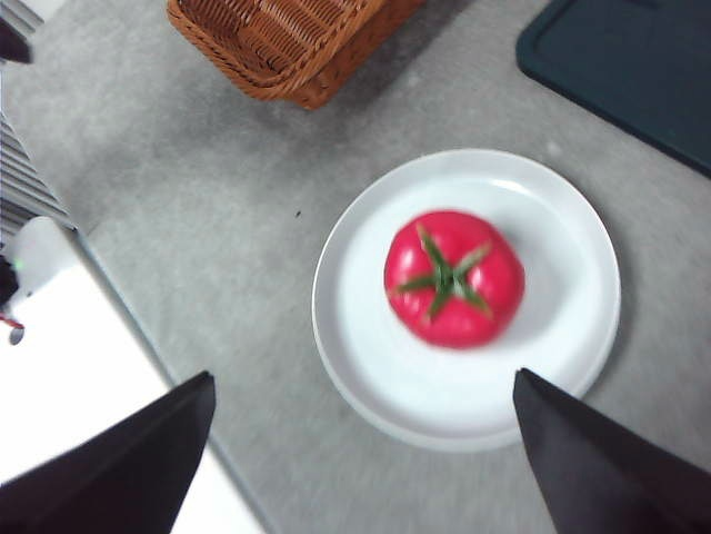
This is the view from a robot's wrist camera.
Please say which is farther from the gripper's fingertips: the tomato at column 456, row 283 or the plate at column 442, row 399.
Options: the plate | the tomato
the plate
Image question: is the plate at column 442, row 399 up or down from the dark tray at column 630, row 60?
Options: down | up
down
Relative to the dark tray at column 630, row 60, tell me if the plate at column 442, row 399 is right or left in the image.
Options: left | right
left
